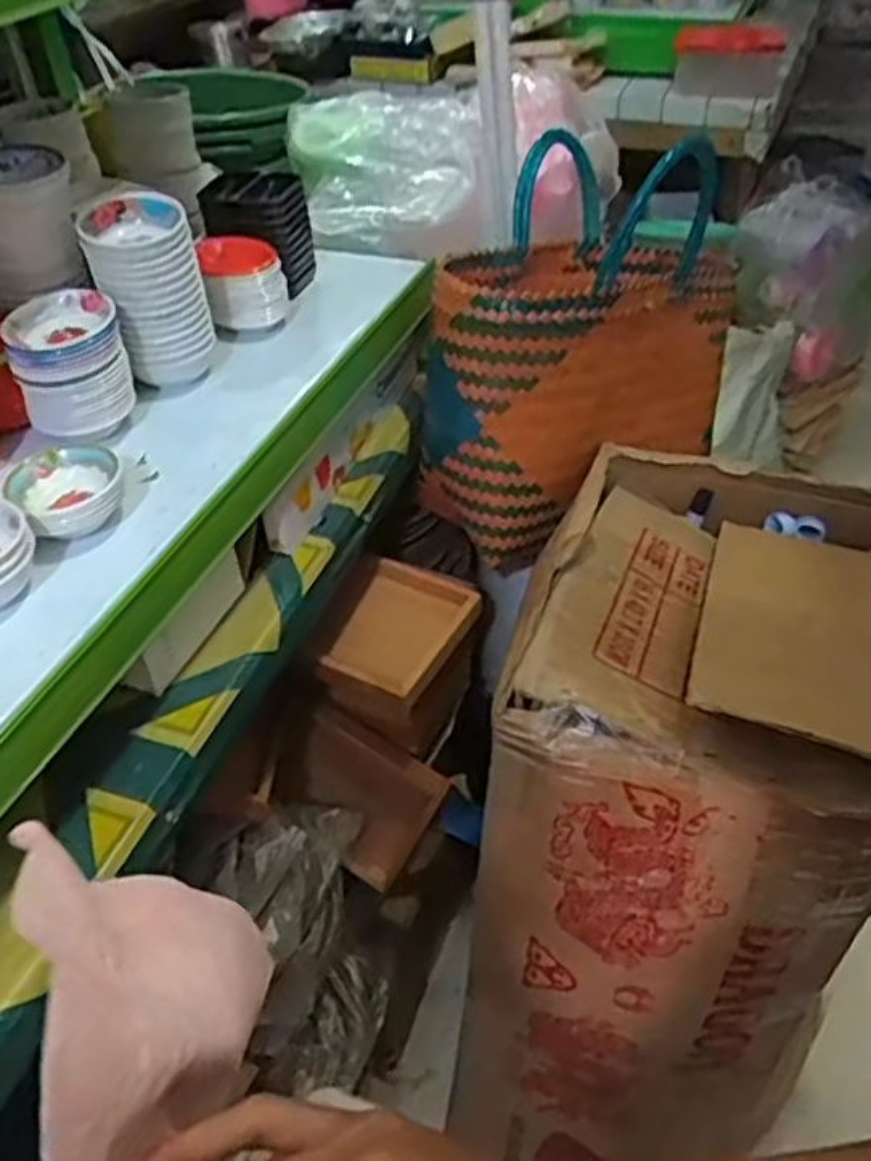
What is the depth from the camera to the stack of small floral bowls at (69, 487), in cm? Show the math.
Opposite edges: (0, 488), (124, 488)
True span across the view: about 9.5 cm
Apparent span = 124 - 0 = 124 px
Focal length: about 910 px
Depth = focal length * true span / apparent span = 910 * 9.5 / 124 = 69.7 cm
